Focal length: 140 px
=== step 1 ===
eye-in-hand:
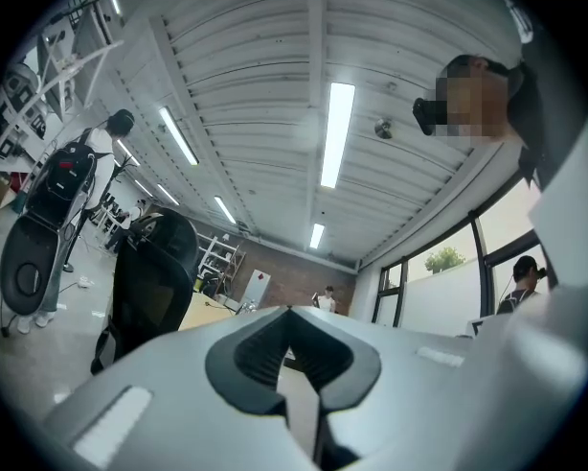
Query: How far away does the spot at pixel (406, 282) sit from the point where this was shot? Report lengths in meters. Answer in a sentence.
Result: The spot at pixel (406, 282) sits about 1.86 m away.
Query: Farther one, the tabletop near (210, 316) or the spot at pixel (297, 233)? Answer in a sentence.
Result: The spot at pixel (297, 233) is the farther one.
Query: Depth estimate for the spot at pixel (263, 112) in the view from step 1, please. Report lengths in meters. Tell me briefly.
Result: Roughly 1.18 m.
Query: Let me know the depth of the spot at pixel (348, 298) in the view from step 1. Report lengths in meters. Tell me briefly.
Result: About 3.28 m from the camera.
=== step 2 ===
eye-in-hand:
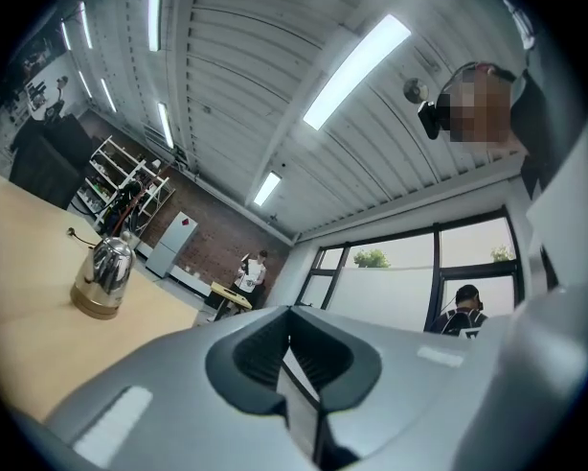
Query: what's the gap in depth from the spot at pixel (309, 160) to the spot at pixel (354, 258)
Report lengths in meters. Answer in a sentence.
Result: That's about 0.53 m.
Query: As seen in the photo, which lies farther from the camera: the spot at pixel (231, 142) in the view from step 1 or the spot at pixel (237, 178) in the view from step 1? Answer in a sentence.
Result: The spot at pixel (237, 178) in the view from step 1, it's more distant.
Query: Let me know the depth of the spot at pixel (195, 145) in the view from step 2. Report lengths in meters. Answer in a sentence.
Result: Its depth is about 2.05 m.
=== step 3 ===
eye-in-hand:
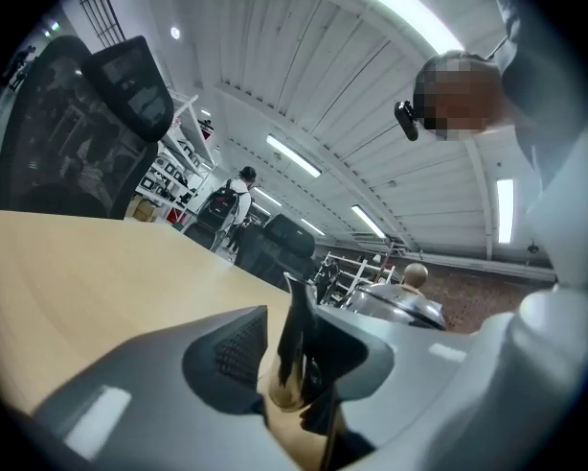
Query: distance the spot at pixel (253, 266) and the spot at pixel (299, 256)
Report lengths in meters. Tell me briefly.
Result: Approximately 0.23 m.
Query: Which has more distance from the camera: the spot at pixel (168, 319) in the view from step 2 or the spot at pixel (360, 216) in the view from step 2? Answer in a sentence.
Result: I'd go with the spot at pixel (360, 216) in the view from step 2.
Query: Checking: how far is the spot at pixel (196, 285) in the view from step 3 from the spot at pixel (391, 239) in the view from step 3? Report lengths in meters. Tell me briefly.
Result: Straight line: 3.39 m.
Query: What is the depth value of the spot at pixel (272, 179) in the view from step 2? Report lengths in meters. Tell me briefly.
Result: About 1.75 m from the camera.
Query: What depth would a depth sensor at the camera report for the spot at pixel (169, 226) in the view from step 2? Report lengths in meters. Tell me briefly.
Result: Around 2.01 m.
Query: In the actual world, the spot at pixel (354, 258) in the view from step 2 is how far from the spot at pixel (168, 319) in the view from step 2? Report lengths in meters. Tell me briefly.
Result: Looks like 2.24 m.
